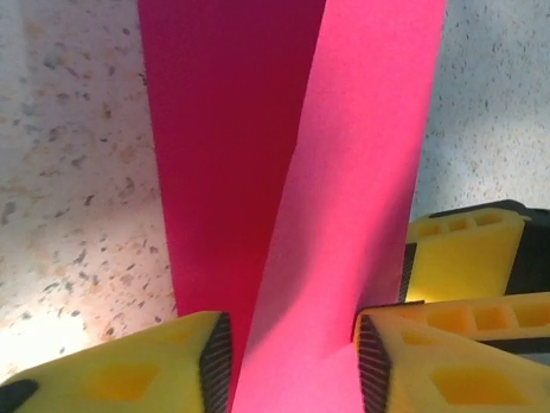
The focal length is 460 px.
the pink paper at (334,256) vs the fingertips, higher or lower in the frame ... higher
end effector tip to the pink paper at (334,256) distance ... 0.041 meters
